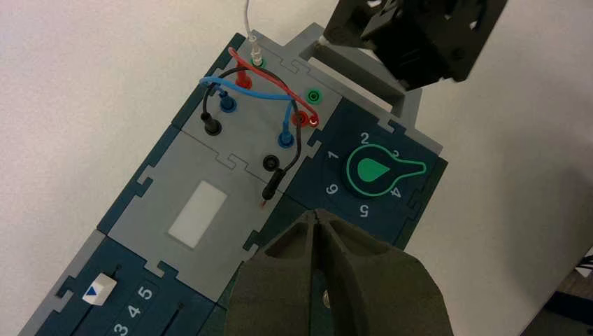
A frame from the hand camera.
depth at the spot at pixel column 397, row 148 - 26.4 centimetres
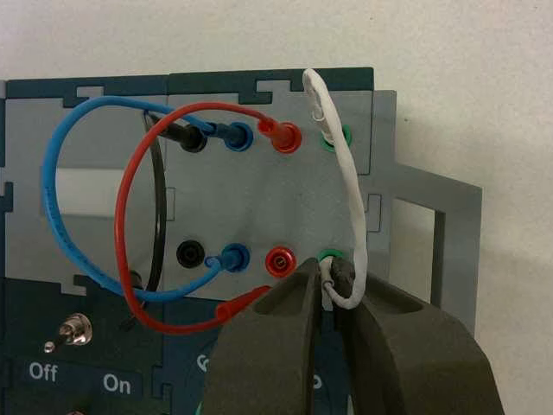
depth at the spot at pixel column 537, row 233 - 21.4 centimetres
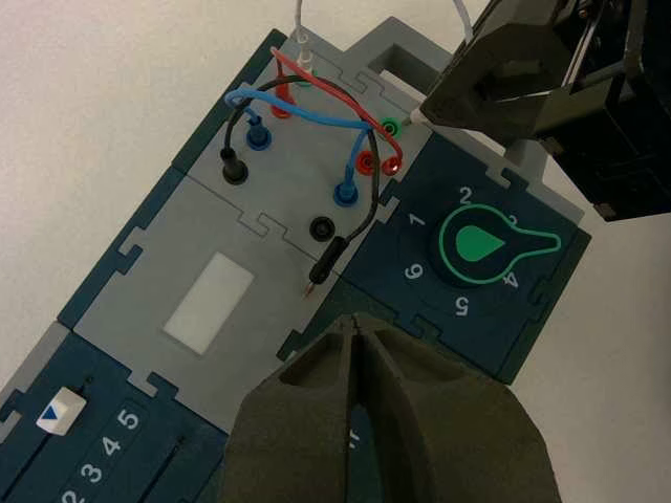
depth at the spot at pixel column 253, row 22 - 35.1 centimetres
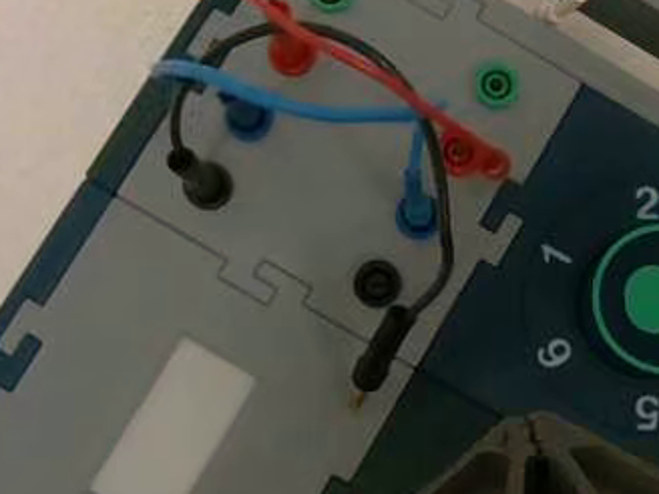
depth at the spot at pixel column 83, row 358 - 25.8 centimetres
